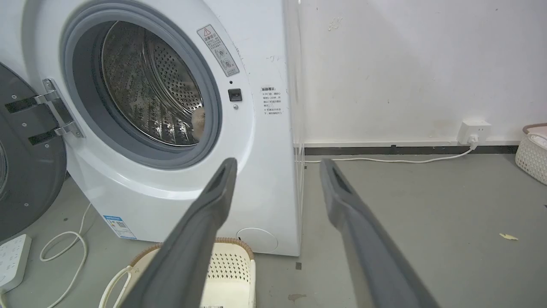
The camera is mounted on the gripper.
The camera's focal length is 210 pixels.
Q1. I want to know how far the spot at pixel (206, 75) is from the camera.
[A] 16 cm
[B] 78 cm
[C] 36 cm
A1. C

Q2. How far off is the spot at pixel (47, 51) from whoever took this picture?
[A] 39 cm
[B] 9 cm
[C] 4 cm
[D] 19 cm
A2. A

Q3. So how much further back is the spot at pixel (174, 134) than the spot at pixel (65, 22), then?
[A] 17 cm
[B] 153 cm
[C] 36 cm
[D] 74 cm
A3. C

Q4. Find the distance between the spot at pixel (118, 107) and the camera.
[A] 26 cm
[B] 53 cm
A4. B

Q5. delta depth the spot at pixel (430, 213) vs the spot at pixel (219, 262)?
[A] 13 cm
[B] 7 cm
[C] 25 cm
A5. A

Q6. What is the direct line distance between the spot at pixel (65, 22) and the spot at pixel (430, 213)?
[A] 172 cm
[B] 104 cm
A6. B

